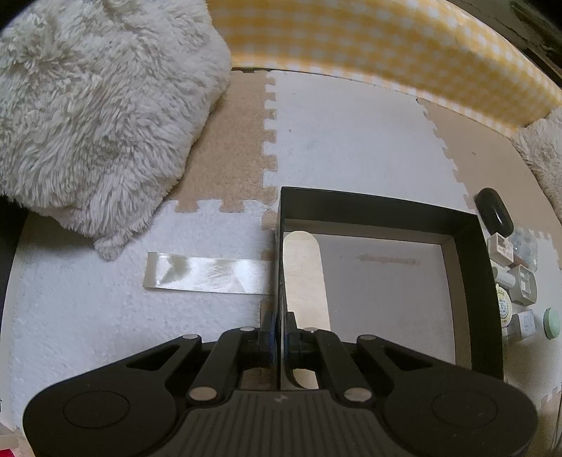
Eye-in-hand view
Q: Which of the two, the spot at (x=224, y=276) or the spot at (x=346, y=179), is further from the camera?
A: spot at (x=346, y=179)
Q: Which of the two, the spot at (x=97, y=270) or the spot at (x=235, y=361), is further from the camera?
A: spot at (x=97, y=270)
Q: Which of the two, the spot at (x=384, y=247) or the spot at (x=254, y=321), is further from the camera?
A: spot at (x=384, y=247)
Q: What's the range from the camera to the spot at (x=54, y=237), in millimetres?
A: 222
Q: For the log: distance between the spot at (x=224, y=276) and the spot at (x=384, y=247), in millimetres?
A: 160
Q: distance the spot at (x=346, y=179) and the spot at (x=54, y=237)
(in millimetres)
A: 352
